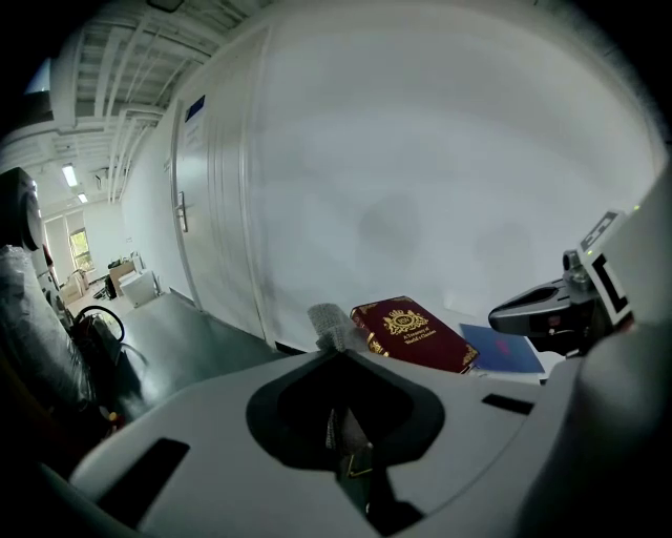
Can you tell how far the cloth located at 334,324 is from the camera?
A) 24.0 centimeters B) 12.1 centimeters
B
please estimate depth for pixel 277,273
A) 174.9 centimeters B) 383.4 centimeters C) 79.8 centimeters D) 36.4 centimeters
C
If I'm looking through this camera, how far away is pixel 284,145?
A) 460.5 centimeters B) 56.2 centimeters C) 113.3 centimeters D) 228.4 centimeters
B
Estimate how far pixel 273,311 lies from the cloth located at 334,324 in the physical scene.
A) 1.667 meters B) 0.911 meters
B
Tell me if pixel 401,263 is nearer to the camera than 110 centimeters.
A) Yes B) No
A
